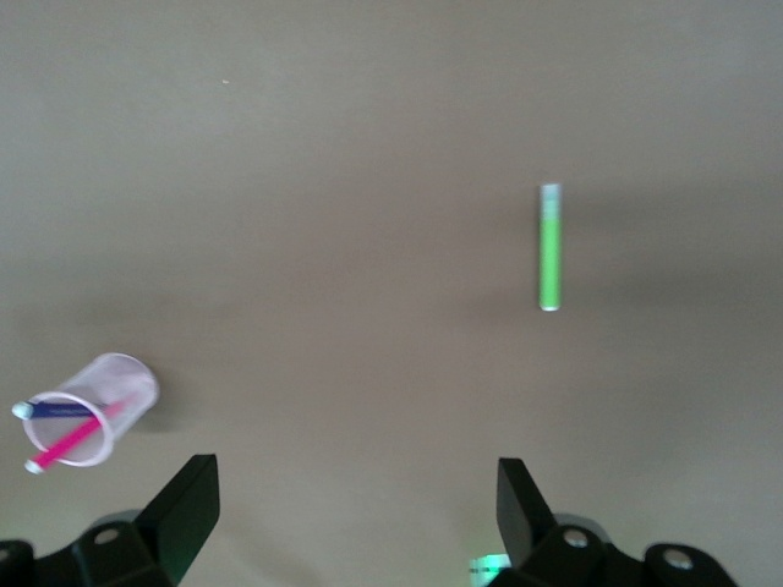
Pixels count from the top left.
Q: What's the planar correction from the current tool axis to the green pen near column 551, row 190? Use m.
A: Right: 0.167 m, then up: 0.127 m.
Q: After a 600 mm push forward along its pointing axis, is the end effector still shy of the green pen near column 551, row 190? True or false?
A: False.
